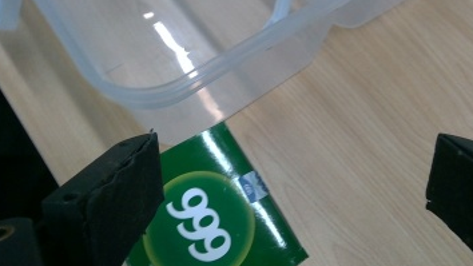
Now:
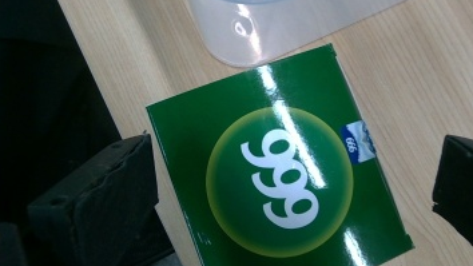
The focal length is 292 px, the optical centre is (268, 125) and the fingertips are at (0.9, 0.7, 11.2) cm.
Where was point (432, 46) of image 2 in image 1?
[327, 100]
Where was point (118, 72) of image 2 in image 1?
[75, 168]
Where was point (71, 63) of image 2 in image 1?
[32, 170]
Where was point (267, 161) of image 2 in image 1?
[187, 213]
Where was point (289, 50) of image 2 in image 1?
[215, 124]
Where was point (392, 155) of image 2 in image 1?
[313, 192]
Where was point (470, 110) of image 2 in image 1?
[368, 143]
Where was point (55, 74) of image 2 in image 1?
[18, 180]
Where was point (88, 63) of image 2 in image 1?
[48, 165]
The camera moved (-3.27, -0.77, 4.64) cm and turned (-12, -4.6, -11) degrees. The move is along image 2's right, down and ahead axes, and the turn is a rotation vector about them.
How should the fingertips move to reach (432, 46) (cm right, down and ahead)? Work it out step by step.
Match in image 1: (327, 100)
Lens distortion: small
Corrected for the turn = (327, 100) rotated by (12, 4.6, 11) degrees = (365, 51)
Parallax in x = 365 - 432 = -67 px
Pixels from centre = 365 - 268 = 97 px
Depth = (focal length · move right - pixels from centre · move ahead) / parallax = (292 · (-3.27) - 97 · 4.64) / (-67) = (-954.84 - 450.08) / (-67) = -1404.92 / (-67) = 21.0 cm
Right of the camera ≈ 12.0 cm
Down from the camera ≈ -5.7 cm
Offset = (right, down, depth) - fingertips = (12.0, -5.7, 21.0) - (0.9, 0.7, 11.2) = (11.1, -6.4, 9.8) cm
Would the fingertips close on that exact spot? no
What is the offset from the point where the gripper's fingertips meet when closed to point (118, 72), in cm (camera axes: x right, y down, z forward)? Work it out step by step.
Match in image 1: (75, 168)
Lens distortion: small, but the point shifts too little to triangulate reliably
Depth ≈ 17.8 cm
Right of the camera = (x - centre x) · depth / focal length = (118 - 268) · 17.8 / 292 = -9.1 cm
Down from the camera = (y - centre y) · depth / focal length = (72 - 125) · 17.8 / 292 = -3.2 cm
Offset = (right, down, depth) - fingertips = (-9.1, -3.2, 17.8) - (0.9, 0.7, 11.2) = (-10.0, -3.9, 6.6) cm
Would the fingertips close on that exact spot? no
